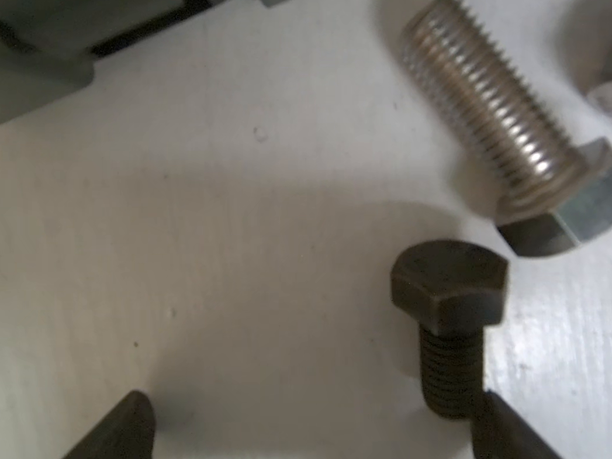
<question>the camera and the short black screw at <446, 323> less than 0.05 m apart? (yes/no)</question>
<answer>no</answer>
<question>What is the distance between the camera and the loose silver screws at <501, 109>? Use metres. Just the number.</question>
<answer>0.07</answer>
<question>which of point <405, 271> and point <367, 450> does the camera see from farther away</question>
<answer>point <367, 450></answer>
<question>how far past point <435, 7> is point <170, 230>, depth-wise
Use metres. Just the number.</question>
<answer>0.02</answer>
